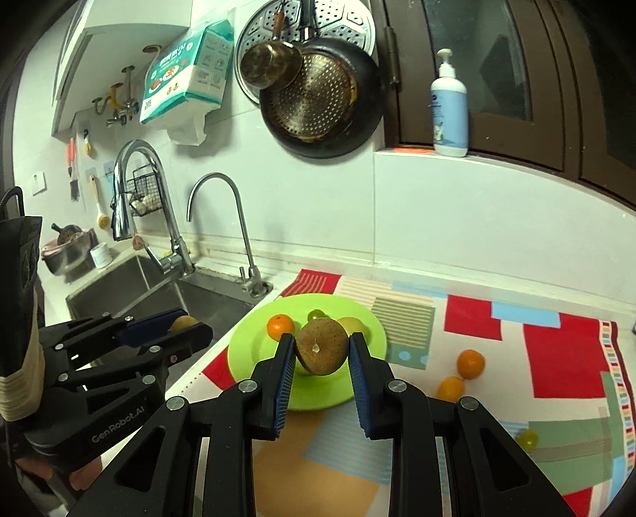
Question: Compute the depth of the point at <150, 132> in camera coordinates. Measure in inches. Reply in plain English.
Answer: Relative to the camera, the point at <150, 132> sits at a depth of 21.6 inches.

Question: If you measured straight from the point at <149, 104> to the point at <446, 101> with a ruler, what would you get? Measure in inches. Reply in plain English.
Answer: The point at <149, 104> and the point at <446, 101> sit about 23.7 inches from each other.

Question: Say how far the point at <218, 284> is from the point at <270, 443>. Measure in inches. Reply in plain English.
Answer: Taking depth into account, the point at <218, 284> and the point at <270, 443> are 16.3 inches apart.

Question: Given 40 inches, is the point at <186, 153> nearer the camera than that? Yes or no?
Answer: Yes

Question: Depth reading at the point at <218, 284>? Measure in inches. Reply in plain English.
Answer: The point at <218, 284> lies at roughly 21.4 inches from the camera.

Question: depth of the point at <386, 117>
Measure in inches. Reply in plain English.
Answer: The point at <386, 117> is at a depth of 14.4 inches.

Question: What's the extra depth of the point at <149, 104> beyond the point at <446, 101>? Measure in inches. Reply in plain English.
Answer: With the point at <446, 101> set to zero depth, the point at <149, 104> sits at 3.5 inches.

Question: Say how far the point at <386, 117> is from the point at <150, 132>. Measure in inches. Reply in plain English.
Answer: As the crow flies, the point at <386, 117> to the point at <150, 132> is 28.0 inches.

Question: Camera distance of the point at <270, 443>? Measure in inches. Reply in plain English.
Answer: From the lens, the point at <270, 443> is about 8.3 inches away.

